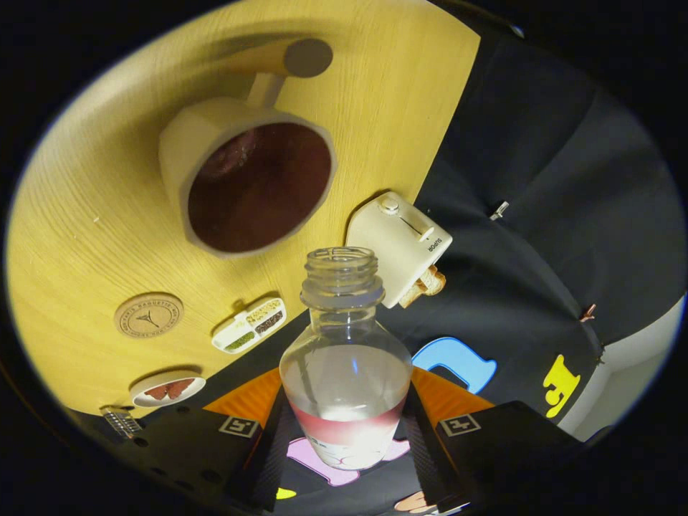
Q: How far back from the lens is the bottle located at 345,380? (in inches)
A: 3.2 in
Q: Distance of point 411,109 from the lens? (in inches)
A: 10.8 in
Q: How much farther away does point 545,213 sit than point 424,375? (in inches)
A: 22.3 in
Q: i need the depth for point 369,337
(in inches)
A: 3.7 in
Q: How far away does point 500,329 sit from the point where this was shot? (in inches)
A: 25.8 in
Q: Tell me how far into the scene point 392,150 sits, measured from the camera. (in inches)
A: 13.4 in
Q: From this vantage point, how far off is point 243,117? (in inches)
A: 2.7 in
